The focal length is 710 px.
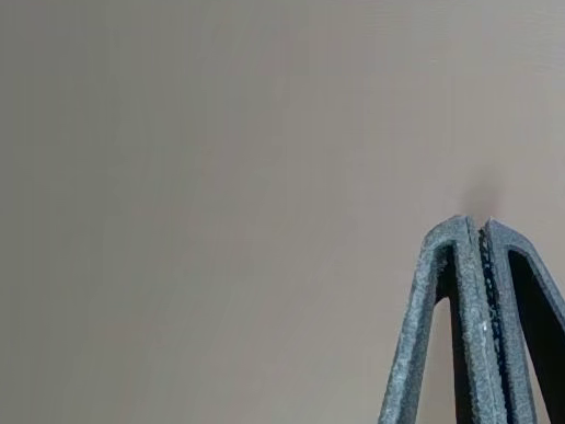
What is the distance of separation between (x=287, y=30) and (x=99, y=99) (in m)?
0.124

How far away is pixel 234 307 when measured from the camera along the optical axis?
0.540 meters

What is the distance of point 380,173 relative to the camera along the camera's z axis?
469 mm

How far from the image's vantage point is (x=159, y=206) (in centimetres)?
50.1

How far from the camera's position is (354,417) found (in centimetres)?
59.4

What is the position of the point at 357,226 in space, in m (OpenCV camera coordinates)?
(0.053, 0.010, 0.493)

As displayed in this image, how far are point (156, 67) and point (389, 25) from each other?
5.51 inches

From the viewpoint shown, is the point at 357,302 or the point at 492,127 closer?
the point at 492,127

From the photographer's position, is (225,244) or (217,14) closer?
(217,14)

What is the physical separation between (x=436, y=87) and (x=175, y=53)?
155mm

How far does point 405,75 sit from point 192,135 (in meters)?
0.139

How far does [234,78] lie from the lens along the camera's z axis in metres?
0.446

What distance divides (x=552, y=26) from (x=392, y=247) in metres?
0.181

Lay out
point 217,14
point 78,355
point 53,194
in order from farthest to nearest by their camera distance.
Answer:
point 78,355, point 53,194, point 217,14

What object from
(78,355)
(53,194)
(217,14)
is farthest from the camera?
(78,355)

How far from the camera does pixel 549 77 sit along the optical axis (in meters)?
0.420

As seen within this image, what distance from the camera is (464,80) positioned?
429mm

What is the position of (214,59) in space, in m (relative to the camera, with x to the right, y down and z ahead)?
(-0.038, -0.089, 0.441)

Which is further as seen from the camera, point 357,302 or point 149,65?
point 357,302

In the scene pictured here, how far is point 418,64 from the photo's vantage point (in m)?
0.427

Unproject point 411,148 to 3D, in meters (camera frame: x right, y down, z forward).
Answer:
(0.083, -0.041, 0.457)

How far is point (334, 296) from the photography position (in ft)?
1.726

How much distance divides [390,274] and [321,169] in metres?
0.097
